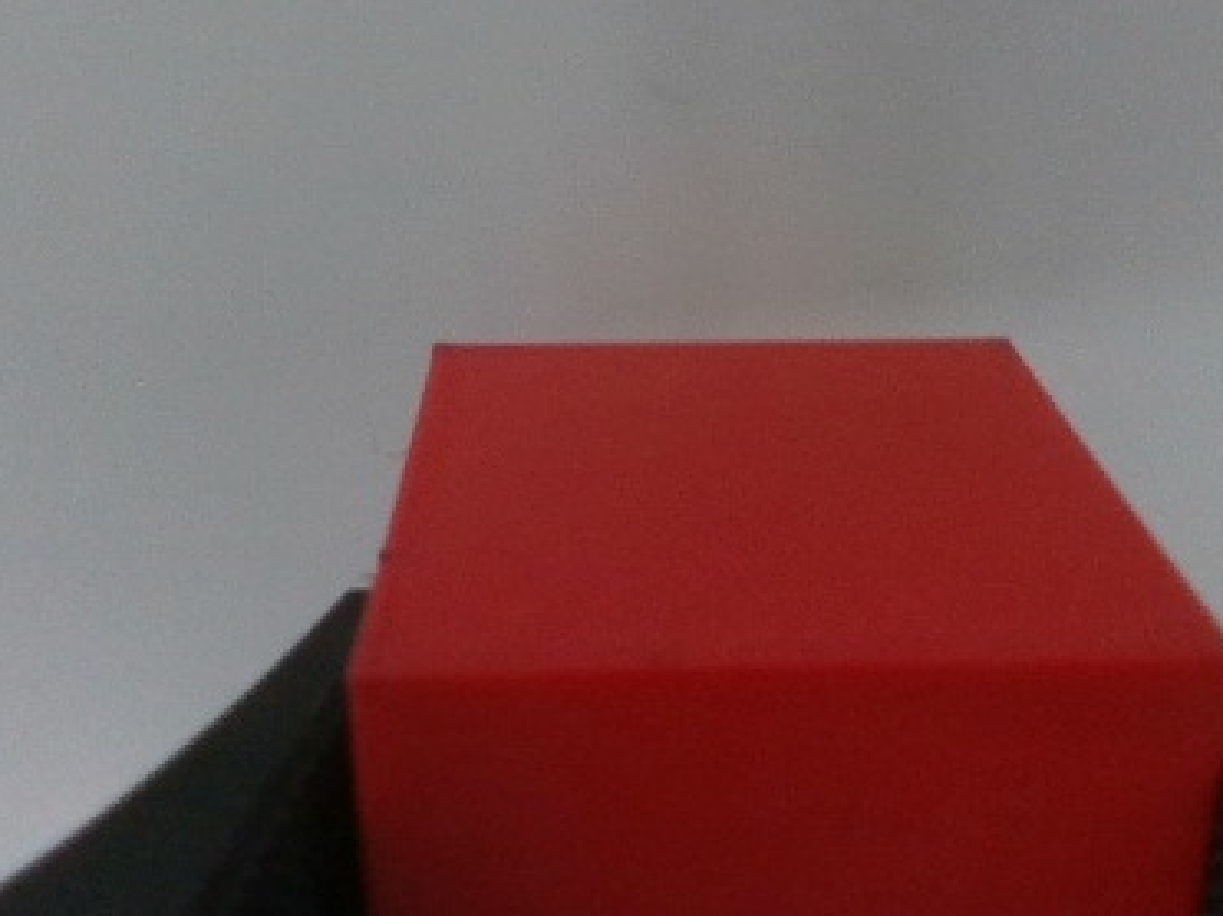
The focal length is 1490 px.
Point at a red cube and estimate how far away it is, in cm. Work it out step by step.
Pixel: (792, 660)
Edges: (364, 629), (1218, 629)
Span in the image = 1218 - 364 = 854 px
True span ~ 5.6 cm
Distance from the camera = focal length * true span / span in the image = 1490 * 5.6 / 854 = 9.8 cm
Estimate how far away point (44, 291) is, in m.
0.164
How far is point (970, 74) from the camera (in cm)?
16.6
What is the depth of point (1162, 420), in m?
0.182
